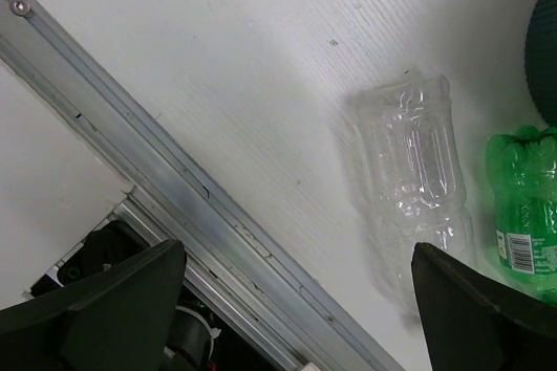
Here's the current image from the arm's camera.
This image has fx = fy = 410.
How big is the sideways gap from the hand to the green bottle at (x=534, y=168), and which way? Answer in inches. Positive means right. +6.0
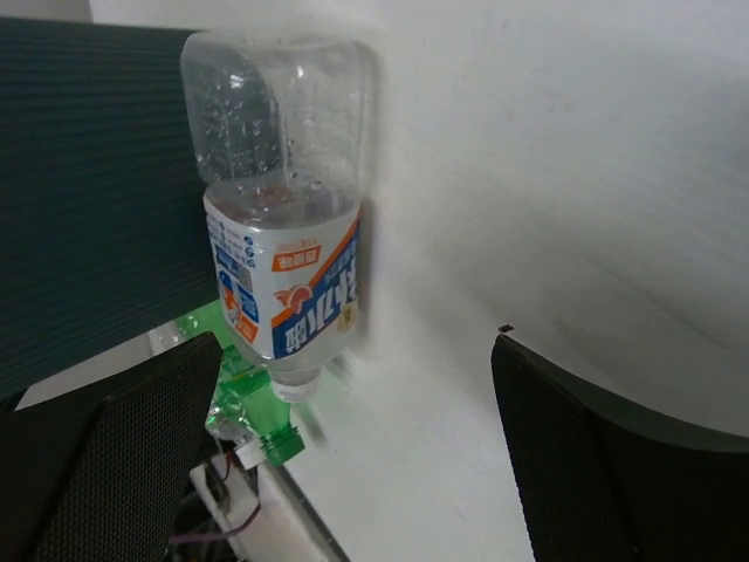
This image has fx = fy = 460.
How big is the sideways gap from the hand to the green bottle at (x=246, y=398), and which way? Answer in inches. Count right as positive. -3.6
